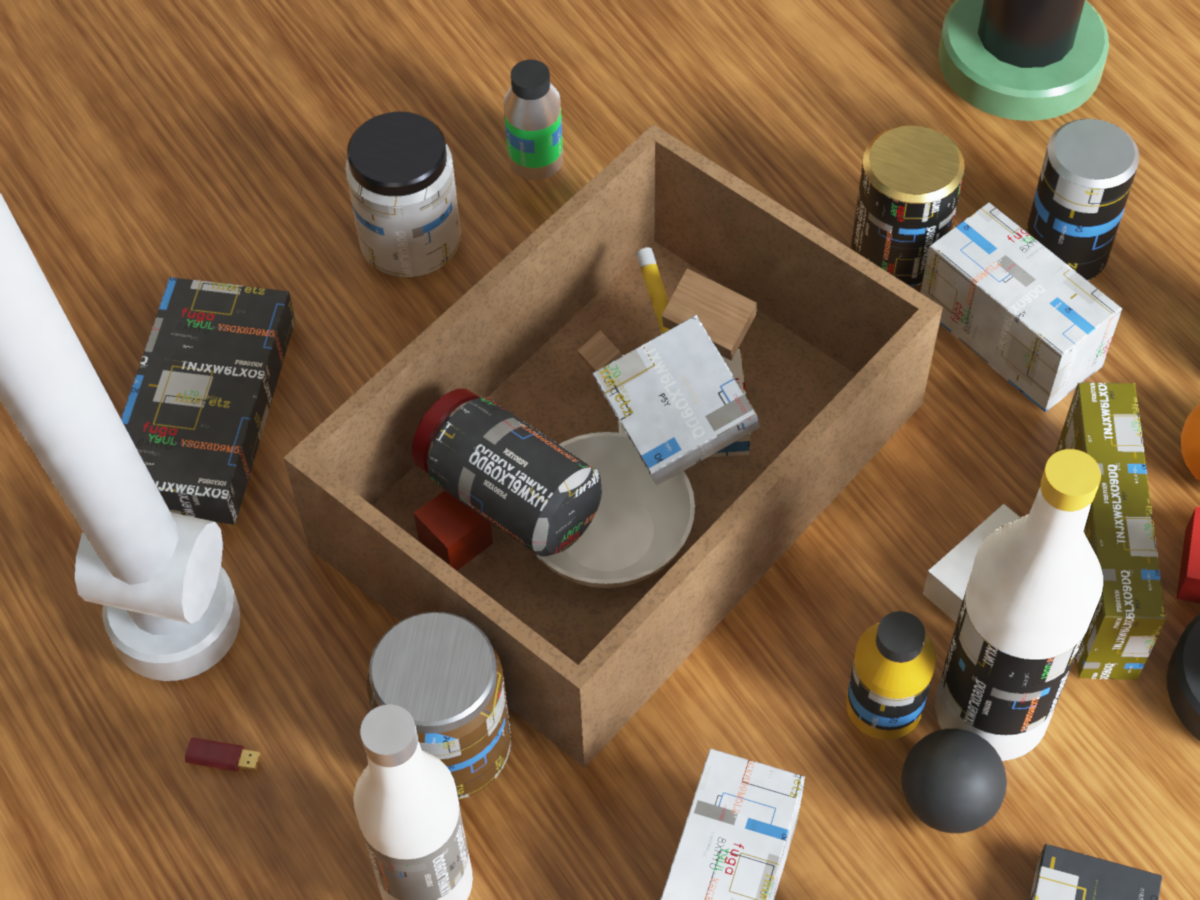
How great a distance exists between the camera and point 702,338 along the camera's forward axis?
1382 millimetres

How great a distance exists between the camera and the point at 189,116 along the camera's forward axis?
164.8 centimetres

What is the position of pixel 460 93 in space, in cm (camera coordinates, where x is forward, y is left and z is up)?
(165.6, 11.5, 29.4)

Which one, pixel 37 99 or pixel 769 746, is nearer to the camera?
pixel 769 746

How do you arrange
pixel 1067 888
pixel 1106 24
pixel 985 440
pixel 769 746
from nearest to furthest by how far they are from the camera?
pixel 1067 888 < pixel 769 746 < pixel 985 440 < pixel 1106 24

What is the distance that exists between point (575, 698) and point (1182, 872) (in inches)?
16.04

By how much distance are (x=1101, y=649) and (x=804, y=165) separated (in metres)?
0.488

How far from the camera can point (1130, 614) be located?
128.6cm

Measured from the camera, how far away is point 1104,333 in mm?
1448

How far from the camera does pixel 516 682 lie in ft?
4.293

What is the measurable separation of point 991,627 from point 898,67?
2.070ft

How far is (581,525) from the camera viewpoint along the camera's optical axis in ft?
4.464

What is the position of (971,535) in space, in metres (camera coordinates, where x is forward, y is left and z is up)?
(1.385, -0.256, -0.059)

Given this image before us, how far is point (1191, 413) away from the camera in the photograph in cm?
142.2

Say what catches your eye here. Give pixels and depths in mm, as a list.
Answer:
- bottle (409,813): 1145 mm

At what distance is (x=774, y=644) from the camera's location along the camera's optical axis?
1.379 meters

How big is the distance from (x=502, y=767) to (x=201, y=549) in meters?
0.243

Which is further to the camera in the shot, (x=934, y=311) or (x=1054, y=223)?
(x=1054, y=223)
